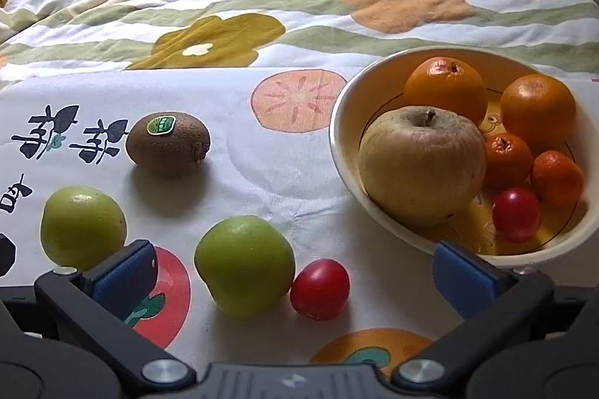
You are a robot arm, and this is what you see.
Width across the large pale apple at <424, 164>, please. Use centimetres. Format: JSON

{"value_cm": 7.2}

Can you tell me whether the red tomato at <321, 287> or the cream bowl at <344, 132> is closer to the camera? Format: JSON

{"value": "red tomato"}

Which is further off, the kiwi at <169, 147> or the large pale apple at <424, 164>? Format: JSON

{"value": "kiwi"}

